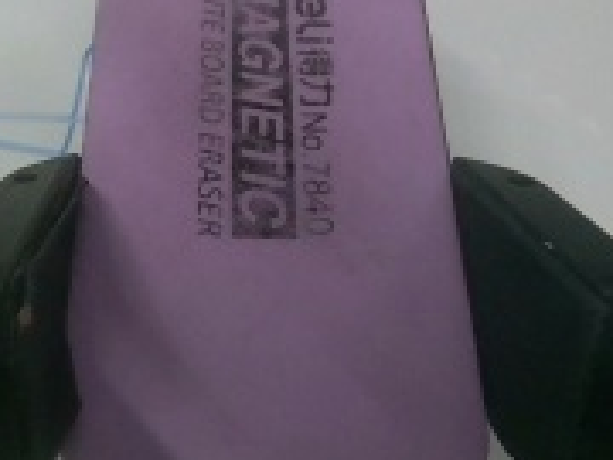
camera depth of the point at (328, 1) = 10 cm
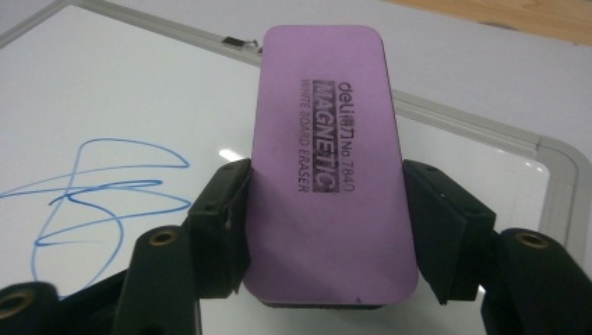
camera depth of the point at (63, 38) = 27 cm
